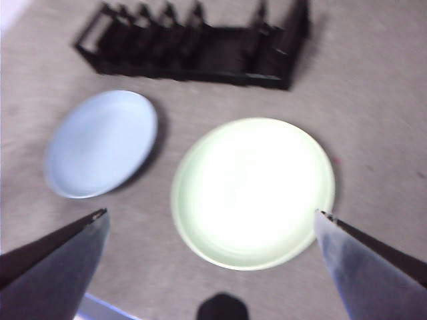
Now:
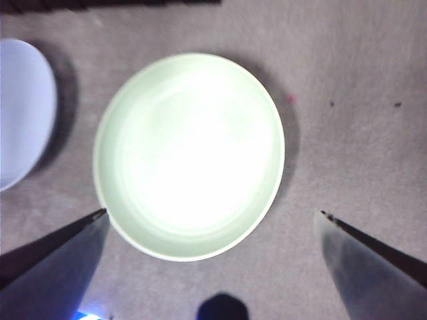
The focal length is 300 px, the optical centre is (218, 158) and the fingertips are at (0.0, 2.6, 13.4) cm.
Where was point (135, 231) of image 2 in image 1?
[196, 241]
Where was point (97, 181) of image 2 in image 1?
[174, 199]
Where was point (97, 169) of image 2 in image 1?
[175, 190]
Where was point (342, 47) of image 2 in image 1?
[380, 131]
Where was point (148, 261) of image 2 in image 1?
[202, 268]
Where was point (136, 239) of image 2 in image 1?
[196, 245]
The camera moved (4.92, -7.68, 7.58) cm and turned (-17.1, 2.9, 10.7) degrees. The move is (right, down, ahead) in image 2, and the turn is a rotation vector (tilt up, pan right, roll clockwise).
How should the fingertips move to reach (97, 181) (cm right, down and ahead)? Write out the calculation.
Match in image 1: (174, 199)
Lens distortion: small
Corrected for the turn = (174, 199) rotated by (17.1, -2.9, -10.7) degrees = (158, 118)
Parallax in y = 118 - 181 = -63 px
Pixels from centre = 118 - 158 = -40 px
Depth = (focal length · move down - pixels from centre · move ahead) / parallax = (300 · (-7.68) - (-40) · 7.58) / (-63) = (-2304 - (-303.2)) / (-63) = -2000.8 / (-63) = 31.8 cm
Right of the camera = (x - centre x) · depth / focal length = (97 - 218) · 31.8 / 300 = -12.8 cm
Down from the camera = (y - centre y) · depth / focal length = (181 - 158) · 31.8 / 300 = 2.4 cm
Offset = (right, down, depth) - fingertips = (-12.8, 2.4, 31.8) - (0.0, 2.6, 13.4) = (-12.8, -0.2, 18.4) cm
Is that point where the fingertips would close? no
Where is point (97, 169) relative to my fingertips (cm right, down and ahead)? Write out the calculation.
Match in image 1: (175, 190)
Lens distortion: small
Corrected for the turn = (175, 190) rotated by (17.1, -2.9, -10.7) degrees = (157, 109)
Parallax in x = 157 - 97 = 60 px
Pixels from centre = 157 - 218 = -61 px
Depth = (focal length · move right - pixels from centre · move ahead) / parallax = (300 · 4.92 - (-61) · 7.58) / 60 = (1476 - (-462.38)) / 60 = 1938.38 / 60 = 32.3 cm
Right of the camera = (x - centre x) · depth / focal length = (97 - 218) · 32.3 / 300 = -13.0 cm
Down from the camera = (y - centre y) · depth / focal length = (169 - 158) · 32.3 / 300 = 1.2 cm
Offset = (right, down, depth) - fingertips = (-13.0, 1.2, 32.3) - (0.0, 2.6, 13.4) = (-13.0, -1.4, 18.9) cm
Is that point where the fingertips would close? no
